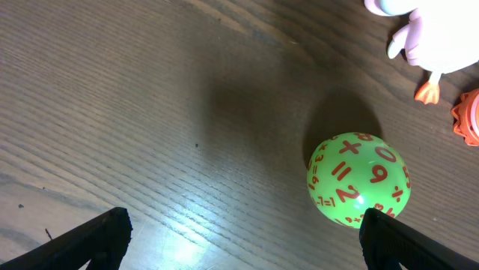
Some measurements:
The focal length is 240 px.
Question: If I tell someone standing where the camera is to look left of the orange toy to find the green numbered ball, is that correct advice?
Answer: yes

Question: Pick the item nearer the photo's right edge: the orange toy or the green numbered ball?
Answer: the orange toy

Question: Turn the image a quarter turn anticlockwise: which of the orange toy or the green numbered ball is then nearer the right-hand edge?
Answer: the green numbered ball

Question: If y counts upward from the bottom of the image, does min(y of the green numbered ball, y of the orange toy) equal the y of the green numbered ball?
Answer: yes

